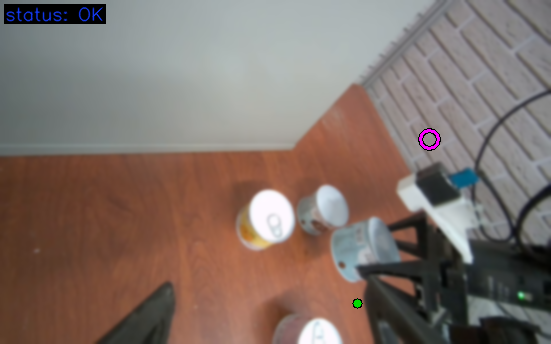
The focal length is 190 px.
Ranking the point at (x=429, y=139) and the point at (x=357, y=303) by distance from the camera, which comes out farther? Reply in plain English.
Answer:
Looks like the point at (x=429, y=139).
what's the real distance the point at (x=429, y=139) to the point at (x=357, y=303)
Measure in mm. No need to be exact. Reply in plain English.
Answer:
It's about 616 mm.
